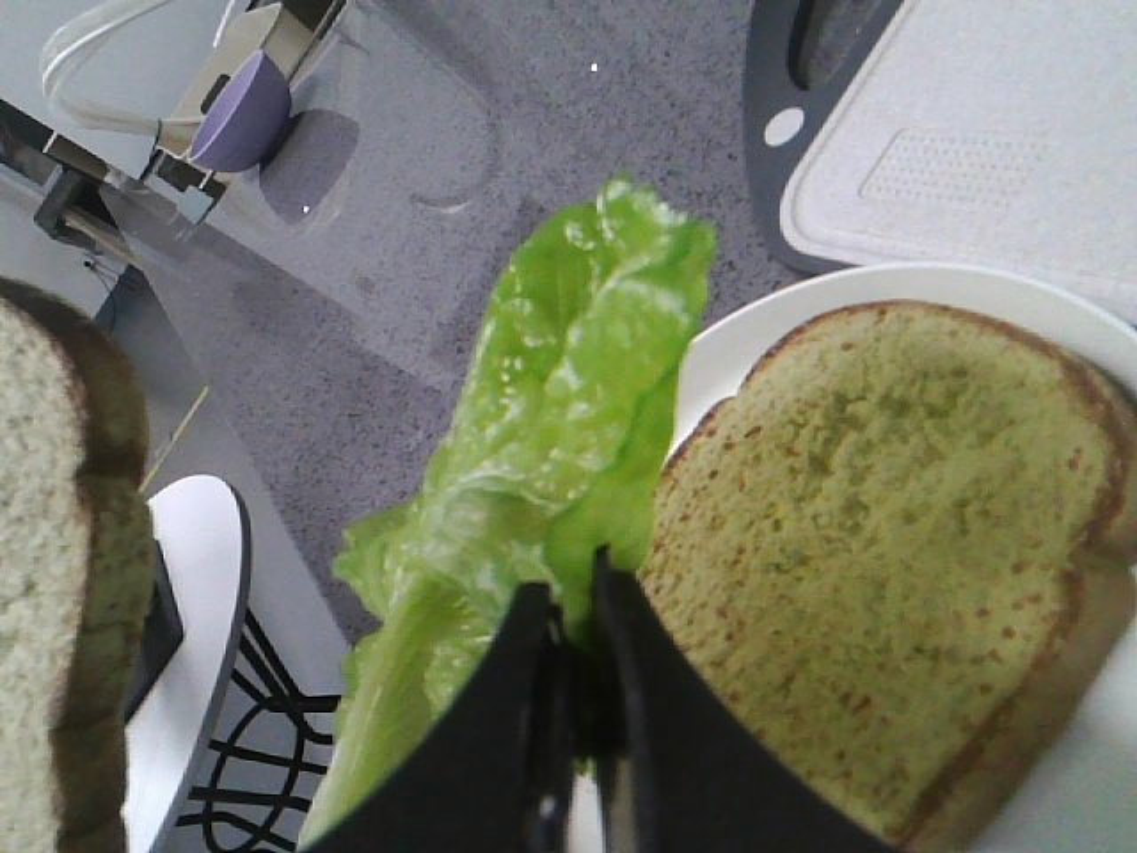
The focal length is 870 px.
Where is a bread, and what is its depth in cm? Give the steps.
Position in the image: (885, 567)
Edge pixels: (728, 400), (1086, 683)
Size in pixels = √((1086 − 728)² + (683 − 400)²) = 456 px
True size ≈ 10.2 cm
Depth = focal length × true size / size in pixels = 870 × 10.2 / 456 = 19.5 cm
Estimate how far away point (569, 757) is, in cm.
9.5
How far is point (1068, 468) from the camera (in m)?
0.163
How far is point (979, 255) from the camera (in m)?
0.221
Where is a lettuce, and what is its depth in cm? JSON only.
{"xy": [542, 471], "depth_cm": 13.0}
